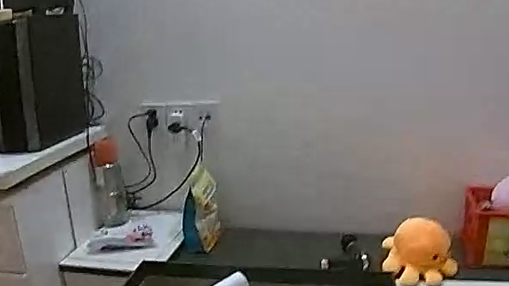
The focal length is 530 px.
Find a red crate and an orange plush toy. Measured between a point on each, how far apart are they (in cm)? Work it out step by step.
Red crate: pixel (500, 237), depth ≈ 129.3 cm
Orange plush toy: pixel (419, 249), depth ≈ 125.6 cm
Gap in the image plane ≈ 23.8 cm
Depth gap = 129.3 − 125.6 = 3.7 cm
Straight-line distance = √(gap in the image plane² + depth gap²) = √(23.8² + 3.7²) = 24.1 cm
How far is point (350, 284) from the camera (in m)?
0.549
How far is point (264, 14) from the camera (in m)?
1.407
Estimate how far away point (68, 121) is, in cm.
143.4
